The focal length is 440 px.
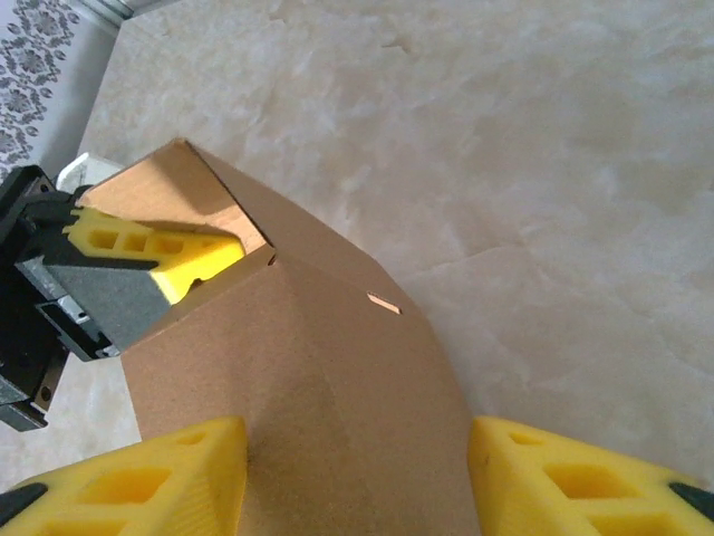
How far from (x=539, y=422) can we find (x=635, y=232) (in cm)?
10.3

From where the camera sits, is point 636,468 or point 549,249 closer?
point 636,468

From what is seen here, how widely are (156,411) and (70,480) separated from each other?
0.039 meters

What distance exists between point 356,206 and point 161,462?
9.91 inches

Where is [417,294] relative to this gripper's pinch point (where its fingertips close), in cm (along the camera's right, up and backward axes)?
(3.6, 2.2, -17.3)

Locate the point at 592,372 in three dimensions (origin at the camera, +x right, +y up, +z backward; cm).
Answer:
(11.1, -4.7, -20.6)

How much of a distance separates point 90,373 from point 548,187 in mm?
467

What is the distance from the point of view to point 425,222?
27.5cm

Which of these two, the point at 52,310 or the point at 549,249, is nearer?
the point at 52,310

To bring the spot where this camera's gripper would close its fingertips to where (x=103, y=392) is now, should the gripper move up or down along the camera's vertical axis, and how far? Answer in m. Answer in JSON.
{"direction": "down", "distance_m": 0.084}

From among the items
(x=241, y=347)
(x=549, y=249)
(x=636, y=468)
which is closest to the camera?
(x=636, y=468)

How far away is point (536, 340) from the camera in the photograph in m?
0.223

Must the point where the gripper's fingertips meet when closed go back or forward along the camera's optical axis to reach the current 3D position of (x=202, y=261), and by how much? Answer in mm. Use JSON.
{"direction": "forward", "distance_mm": 80}

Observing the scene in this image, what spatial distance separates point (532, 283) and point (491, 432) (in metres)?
0.166

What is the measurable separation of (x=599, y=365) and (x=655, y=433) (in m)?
0.034

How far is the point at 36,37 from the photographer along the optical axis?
1.983 ft

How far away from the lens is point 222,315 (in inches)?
3.91

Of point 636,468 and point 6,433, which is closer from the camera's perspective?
point 636,468

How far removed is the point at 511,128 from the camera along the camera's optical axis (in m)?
0.256

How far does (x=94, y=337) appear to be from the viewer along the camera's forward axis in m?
0.193

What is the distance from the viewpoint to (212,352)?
0.325ft

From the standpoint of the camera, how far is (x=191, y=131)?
0.454 metres

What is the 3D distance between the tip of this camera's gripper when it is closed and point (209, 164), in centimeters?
10.3

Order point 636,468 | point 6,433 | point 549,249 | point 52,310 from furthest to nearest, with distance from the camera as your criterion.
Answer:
point 6,433 → point 549,249 → point 52,310 → point 636,468

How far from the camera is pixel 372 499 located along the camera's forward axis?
0.079 m

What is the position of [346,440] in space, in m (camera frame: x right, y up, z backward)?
(-0.002, -0.032, -0.083)

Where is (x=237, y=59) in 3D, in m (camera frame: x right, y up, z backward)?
(-0.120, 0.213, -0.436)
